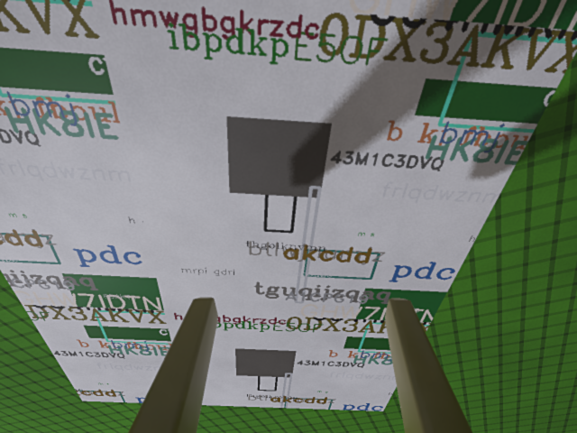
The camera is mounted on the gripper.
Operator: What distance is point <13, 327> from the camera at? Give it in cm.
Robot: 20.4
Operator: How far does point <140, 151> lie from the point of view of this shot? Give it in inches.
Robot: 5.2
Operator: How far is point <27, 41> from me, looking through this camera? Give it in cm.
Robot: 11.0
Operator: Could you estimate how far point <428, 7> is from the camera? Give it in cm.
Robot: 10.4
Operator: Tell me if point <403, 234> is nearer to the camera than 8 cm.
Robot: no
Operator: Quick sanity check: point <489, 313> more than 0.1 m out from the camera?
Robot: yes
